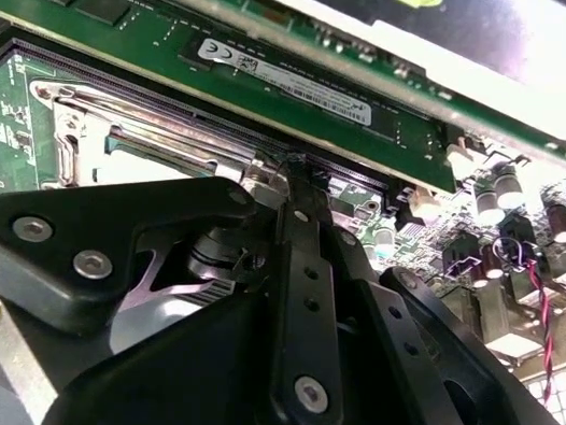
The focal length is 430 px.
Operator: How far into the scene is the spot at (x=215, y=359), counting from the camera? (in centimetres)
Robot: 6.9 centimetres
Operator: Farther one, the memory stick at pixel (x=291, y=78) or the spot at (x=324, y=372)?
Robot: the memory stick at pixel (x=291, y=78)
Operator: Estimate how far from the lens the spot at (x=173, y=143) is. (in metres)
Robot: 0.151 metres
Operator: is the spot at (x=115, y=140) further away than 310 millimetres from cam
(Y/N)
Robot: N
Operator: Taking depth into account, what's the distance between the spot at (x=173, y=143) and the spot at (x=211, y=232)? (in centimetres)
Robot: 5.7 centimetres
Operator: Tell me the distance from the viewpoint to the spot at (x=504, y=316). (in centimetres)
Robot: 17.0 centimetres
